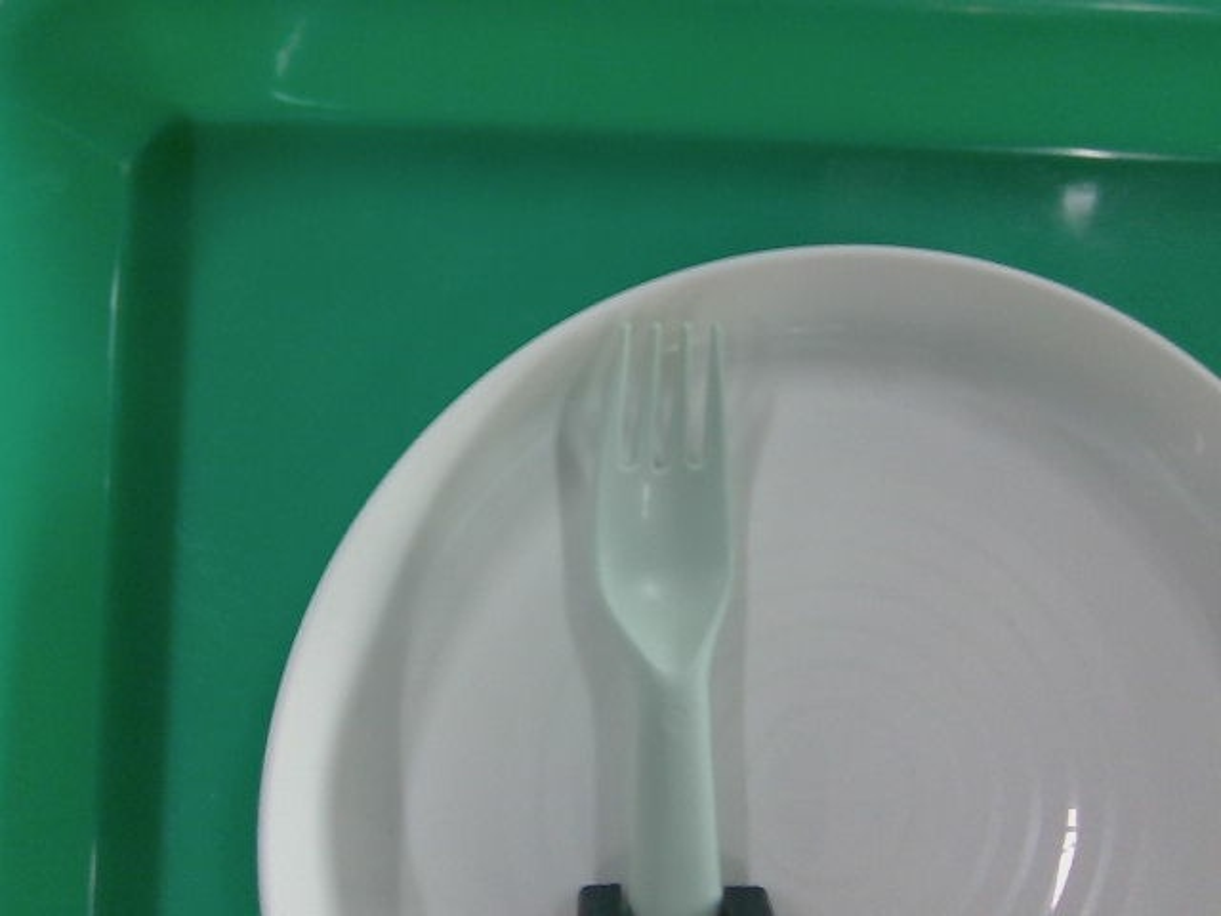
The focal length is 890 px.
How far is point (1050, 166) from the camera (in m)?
0.165
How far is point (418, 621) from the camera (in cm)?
14.9
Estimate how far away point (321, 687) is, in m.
0.139
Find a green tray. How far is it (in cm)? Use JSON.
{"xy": [287, 218], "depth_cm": 16.2}
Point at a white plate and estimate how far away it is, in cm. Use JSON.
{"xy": [968, 668], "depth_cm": 15.6}
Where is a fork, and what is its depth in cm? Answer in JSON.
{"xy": [662, 542], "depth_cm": 15.2}
